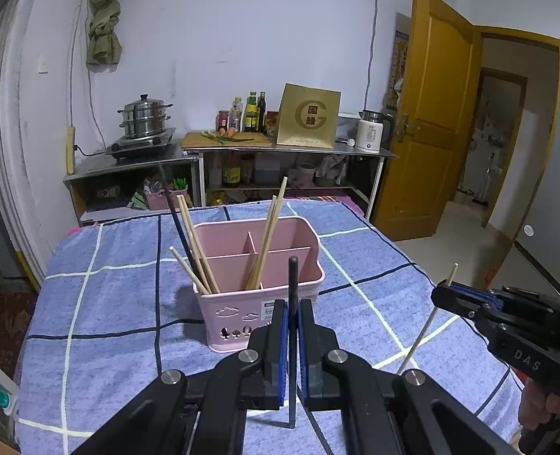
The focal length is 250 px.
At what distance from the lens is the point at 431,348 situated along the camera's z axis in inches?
11.81

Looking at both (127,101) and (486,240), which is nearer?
(127,101)

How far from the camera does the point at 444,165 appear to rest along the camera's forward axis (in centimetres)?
160.2

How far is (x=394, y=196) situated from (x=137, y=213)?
159.3 cm

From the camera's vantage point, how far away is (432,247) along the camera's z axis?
1.82 meters

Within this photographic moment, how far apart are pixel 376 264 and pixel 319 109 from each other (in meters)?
0.91

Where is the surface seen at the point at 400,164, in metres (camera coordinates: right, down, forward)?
(0.776, -0.424, 1.459)

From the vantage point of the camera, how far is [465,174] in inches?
111.00

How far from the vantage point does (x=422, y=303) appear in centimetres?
37.8

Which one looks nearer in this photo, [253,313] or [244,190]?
[253,313]

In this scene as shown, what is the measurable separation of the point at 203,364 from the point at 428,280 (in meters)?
0.43

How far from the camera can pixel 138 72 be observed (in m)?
1.14

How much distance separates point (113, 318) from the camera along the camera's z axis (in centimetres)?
30.6

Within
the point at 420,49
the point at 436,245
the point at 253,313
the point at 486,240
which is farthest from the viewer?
the point at 486,240

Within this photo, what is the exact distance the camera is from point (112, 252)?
433mm

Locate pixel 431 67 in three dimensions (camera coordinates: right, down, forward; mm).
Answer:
(943, -1050, 1135)

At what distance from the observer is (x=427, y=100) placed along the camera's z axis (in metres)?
1.26

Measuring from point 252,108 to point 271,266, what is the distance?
1366mm

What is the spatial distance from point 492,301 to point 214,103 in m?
1.60

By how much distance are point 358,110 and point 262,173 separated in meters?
0.84

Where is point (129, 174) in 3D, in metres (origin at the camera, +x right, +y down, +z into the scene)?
(-0.828, -0.300, 1.169)

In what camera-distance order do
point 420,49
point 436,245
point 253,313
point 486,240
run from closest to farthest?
point 253,313 → point 420,49 → point 436,245 → point 486,240

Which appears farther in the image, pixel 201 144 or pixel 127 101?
pixel 127 101
